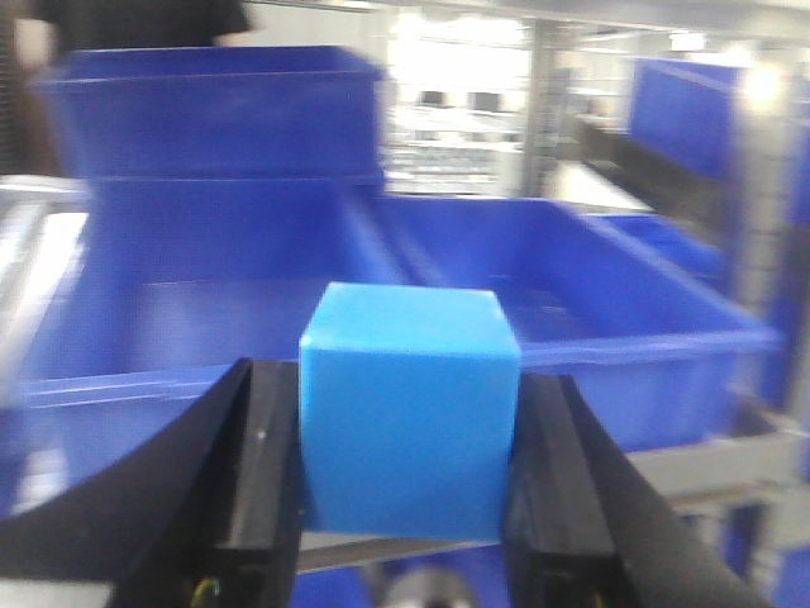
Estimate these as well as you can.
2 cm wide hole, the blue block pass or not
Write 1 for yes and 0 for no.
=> 0
